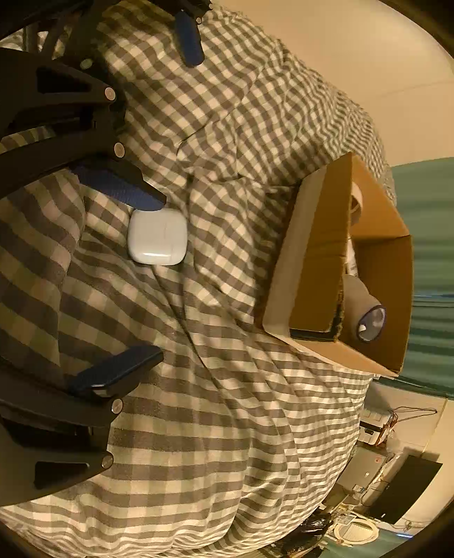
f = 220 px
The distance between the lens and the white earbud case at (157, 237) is 16 cm.
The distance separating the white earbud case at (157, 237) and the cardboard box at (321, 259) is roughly 13 cm.
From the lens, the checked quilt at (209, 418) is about 12 cm away.
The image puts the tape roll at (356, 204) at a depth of 22 cm.
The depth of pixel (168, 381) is 11 cm.
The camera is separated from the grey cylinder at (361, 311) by 19 cm.
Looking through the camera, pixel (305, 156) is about 24 cm away.
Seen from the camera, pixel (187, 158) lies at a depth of 18 cm.
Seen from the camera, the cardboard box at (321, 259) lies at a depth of 17 cm.
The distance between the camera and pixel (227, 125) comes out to 18 cm.
